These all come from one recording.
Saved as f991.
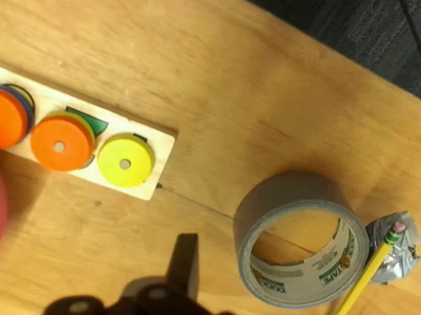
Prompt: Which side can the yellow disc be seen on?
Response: left

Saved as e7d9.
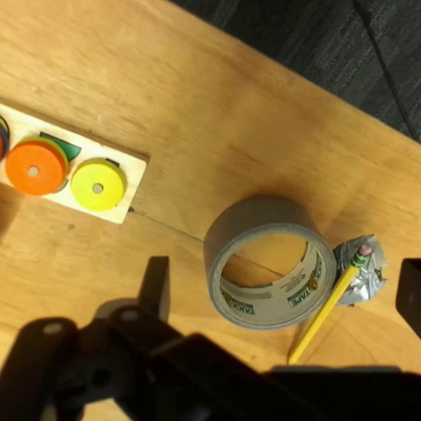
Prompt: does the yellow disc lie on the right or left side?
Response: left

